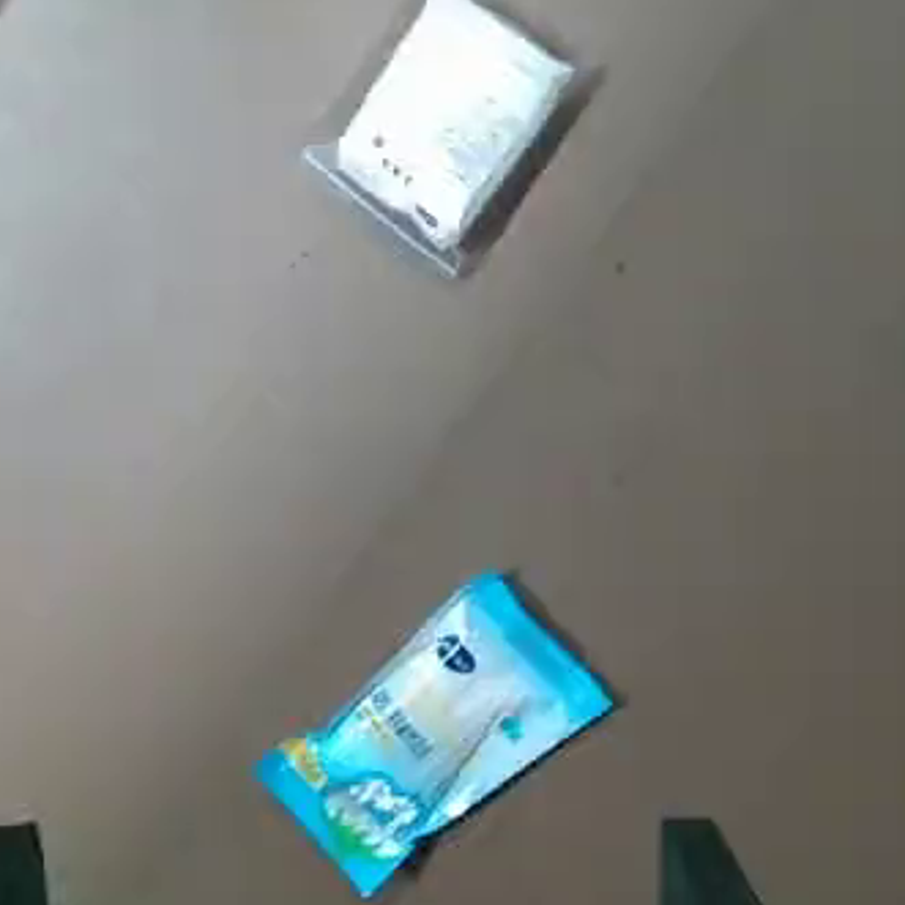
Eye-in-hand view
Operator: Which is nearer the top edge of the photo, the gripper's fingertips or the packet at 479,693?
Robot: The packet at 479,693 is closer to the top edge than the gripper's fingertips.
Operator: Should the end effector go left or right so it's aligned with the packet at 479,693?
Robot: Relative to my fingers, the packet at 479,693 is on my right.
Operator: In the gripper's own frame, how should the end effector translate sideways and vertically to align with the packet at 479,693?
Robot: Aligning the claw with the packet at 479,693 in the gripper's own frame takes 3.8 cm right and 11.1 cm down.
